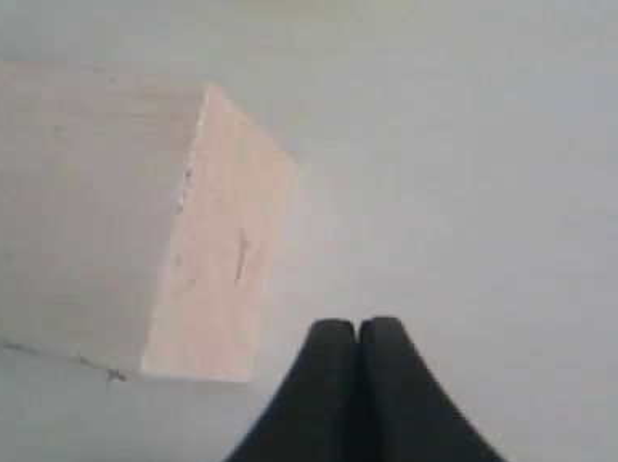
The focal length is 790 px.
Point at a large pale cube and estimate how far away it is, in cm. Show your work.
Pixel: (101, 222)
Endpoints: (72, 356), (128, 76)
Size in pixels = sqrt((128 - 72)^2 + (356 - 76)^2) = 286 px
True size ≈ 7.8 cm
Distance from the camera = focal length * true size / size in pixels = 790 * 7.8 / 286 = 21.5 cm
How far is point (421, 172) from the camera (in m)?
0.284
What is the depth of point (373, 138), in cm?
29.2
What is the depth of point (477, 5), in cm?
29.7
